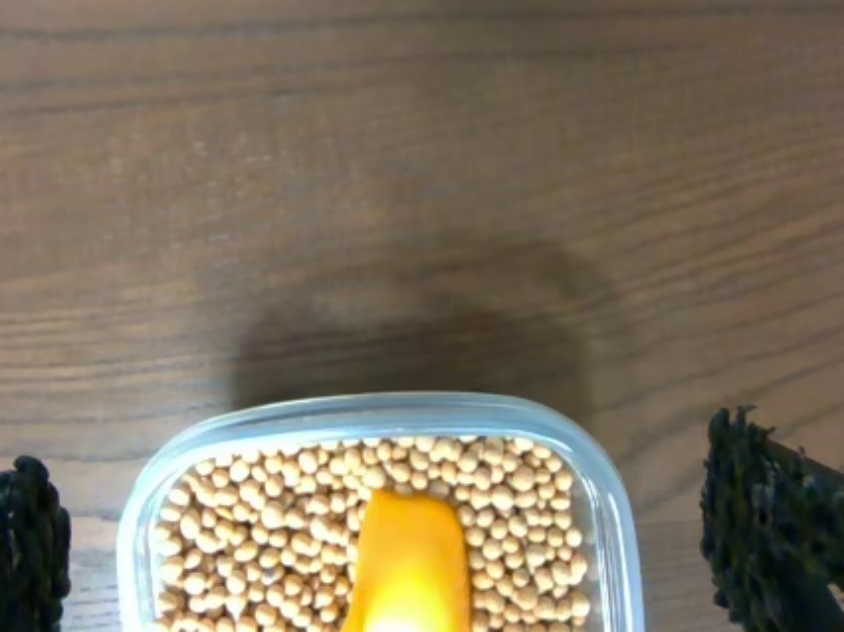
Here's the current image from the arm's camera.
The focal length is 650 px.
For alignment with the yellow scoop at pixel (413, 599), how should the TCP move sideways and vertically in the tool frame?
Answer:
Right by 15 mm and down by 92 mm.
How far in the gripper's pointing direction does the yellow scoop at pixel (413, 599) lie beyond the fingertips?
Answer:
Roughly 57 mm.
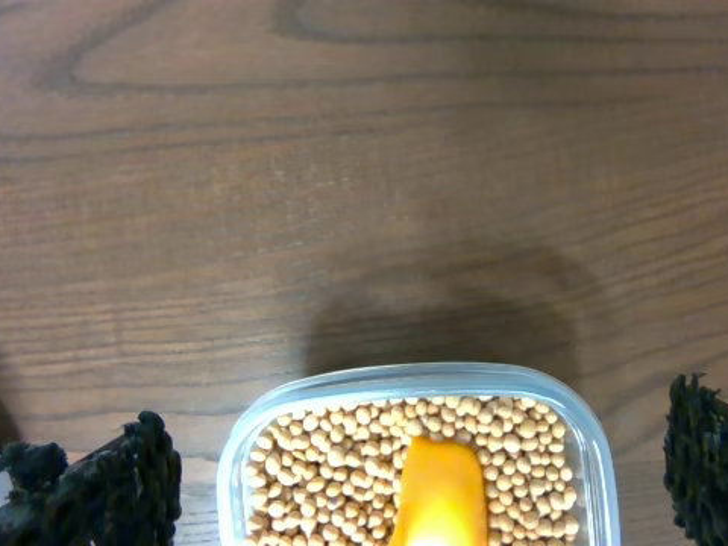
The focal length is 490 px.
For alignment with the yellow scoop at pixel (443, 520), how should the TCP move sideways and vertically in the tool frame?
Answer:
Right by 15 mm and down by 92 mm.
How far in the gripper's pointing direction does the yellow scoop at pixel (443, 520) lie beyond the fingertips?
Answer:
Roughly 57 mm.
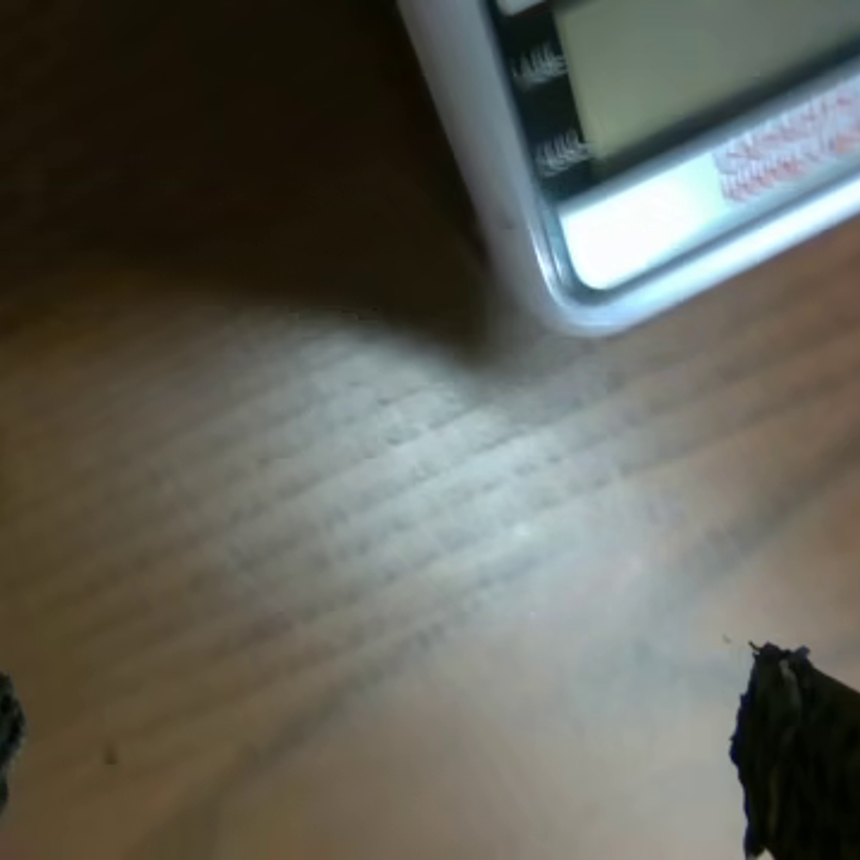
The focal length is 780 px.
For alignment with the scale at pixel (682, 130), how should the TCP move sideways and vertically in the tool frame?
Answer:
Right by 37 mm and up by 64 mm.
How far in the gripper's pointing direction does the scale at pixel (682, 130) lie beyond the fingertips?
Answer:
Roughly 29 mm.
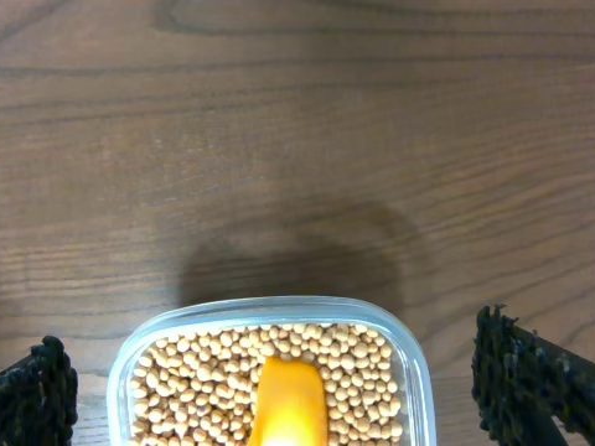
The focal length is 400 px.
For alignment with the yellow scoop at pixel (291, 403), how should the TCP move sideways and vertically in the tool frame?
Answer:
Right by 15 mm and down by 87 mm.
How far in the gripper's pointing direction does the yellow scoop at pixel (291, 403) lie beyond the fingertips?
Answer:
Roughly 66 mm.
